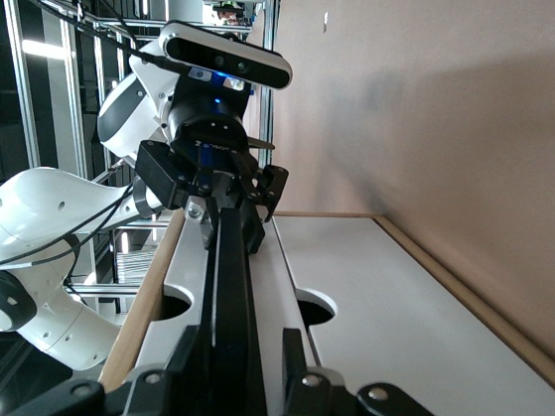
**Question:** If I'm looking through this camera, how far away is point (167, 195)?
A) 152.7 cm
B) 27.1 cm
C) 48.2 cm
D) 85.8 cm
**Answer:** B) 27.1 cm

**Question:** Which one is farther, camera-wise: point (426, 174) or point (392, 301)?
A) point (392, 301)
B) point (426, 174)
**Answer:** B) point (426, 174)

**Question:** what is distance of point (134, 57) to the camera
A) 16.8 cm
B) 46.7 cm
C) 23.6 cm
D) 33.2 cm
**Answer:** D) 33.2 cm

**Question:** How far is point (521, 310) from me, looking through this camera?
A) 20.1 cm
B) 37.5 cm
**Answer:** A) 20.1 cm

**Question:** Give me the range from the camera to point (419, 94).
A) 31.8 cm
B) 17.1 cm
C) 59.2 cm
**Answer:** A) 31.8 cm

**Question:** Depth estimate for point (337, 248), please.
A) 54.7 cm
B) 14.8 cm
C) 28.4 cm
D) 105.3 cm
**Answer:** C) 28.4 cm

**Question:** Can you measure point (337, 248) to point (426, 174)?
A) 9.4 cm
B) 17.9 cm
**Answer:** A) 9.4 cm

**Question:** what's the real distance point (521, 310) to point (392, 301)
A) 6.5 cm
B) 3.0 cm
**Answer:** A) 6.5 cm

